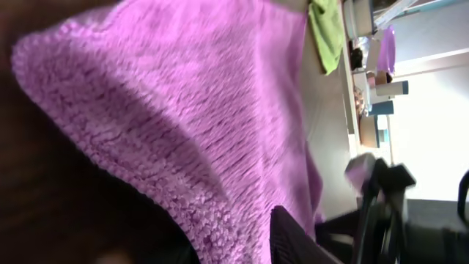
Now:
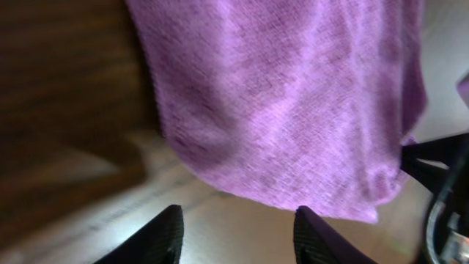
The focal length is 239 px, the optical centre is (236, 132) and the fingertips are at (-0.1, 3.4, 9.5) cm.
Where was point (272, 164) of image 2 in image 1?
out of view
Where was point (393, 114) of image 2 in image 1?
[304, 199]
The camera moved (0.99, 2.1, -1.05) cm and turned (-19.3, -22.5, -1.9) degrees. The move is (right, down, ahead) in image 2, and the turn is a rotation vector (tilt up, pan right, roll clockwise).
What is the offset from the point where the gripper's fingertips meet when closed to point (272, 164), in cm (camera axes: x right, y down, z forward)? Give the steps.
Same point in image 1: out of view, so can't triangulate
Depth by eye: about 14.4 cm
Right of the camera = (x - centre x) * depth / focal length = (272 - 236) * 14.4 / 239 = 2.2 cm
Down from the camera = (y - centre y) * depth / focal length = (164 - 132) * 14.4 / 239 = 1.9 cm
From the fingertips = (right, down, depth) - fingertips = (2.2, 1.9, 14.4) - (-0.1, 3.4, 9.5) = (2.3, -1.5, 4.9) cm
If I closed now, would that point be between the fingertips? no
